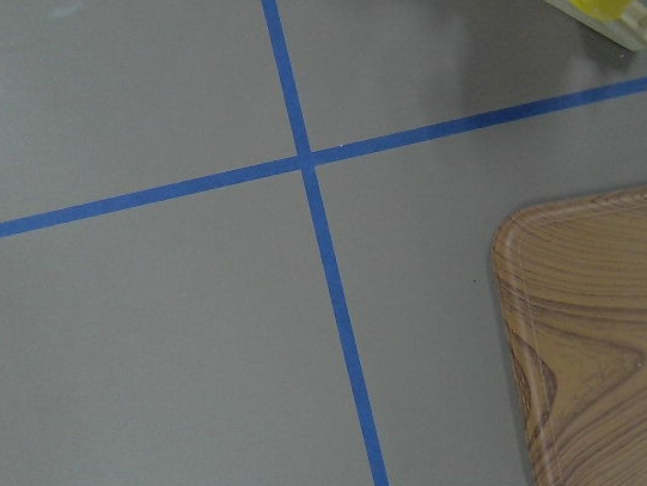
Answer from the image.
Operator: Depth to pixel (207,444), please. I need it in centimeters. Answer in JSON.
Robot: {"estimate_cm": 39.0}
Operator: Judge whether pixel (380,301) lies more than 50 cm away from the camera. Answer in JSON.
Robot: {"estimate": false}
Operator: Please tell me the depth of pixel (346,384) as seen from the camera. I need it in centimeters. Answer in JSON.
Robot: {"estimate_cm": 39.5}
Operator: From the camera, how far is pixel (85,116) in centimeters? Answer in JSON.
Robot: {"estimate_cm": 39.8}
